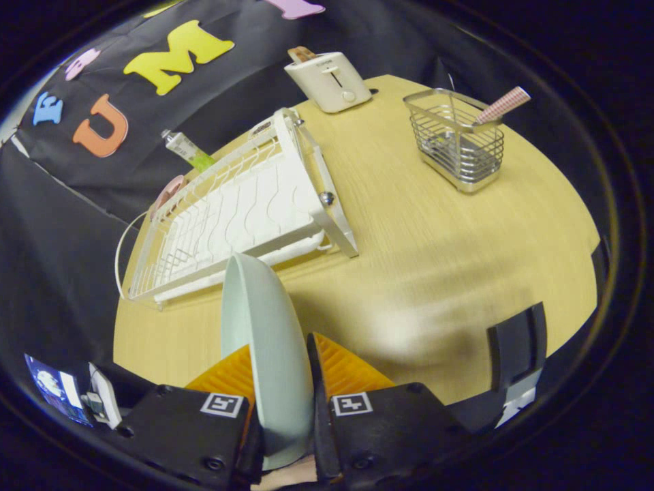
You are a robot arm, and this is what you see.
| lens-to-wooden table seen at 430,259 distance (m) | 0.18 |
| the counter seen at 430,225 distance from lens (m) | 0.20 |
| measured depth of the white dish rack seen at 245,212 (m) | 0.33 |
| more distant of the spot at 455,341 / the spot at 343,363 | spot at 455,341 |
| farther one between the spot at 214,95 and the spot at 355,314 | spot at 214,95 |
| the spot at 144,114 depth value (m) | 0.43 |
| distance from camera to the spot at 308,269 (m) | 0.23 |
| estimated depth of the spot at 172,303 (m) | 0.31 |
